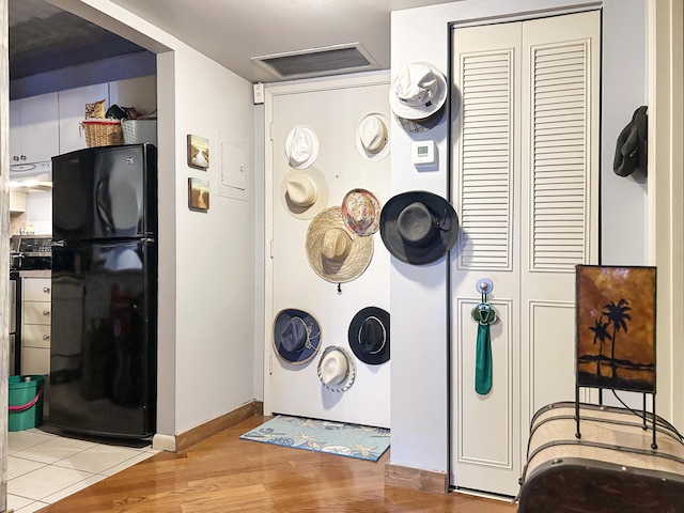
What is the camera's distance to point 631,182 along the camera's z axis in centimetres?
217

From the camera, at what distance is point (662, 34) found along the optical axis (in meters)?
1.64

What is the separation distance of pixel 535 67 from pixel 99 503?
273 cm

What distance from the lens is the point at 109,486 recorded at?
2.47m

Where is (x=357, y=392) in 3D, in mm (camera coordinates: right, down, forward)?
(99, 873, 3359)

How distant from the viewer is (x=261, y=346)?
3666 mm

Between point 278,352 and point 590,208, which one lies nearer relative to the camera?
point 590,208

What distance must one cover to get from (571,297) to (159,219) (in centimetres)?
218

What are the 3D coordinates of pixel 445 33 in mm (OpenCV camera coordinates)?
(481, -1040, 2445)

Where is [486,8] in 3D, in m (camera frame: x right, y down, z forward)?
(0.66, -1.13, 2.39)

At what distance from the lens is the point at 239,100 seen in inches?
138

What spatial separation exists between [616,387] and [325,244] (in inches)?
90.3

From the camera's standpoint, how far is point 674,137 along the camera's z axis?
5.17 ft

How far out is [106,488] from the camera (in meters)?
2.45

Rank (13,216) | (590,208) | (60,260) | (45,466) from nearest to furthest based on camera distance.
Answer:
(590,208) → (45,466) → (60,260) → (13,216)

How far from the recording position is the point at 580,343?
1206 millimetres

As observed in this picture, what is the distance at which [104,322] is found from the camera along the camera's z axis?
3035mm

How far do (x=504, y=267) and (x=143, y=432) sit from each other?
2153mm

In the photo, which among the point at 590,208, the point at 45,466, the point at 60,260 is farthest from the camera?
the point at 60,260

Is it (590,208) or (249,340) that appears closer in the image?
(590,208)

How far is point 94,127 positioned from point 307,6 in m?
1.55

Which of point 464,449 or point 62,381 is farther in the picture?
point 62,381

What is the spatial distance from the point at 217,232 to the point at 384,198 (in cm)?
107
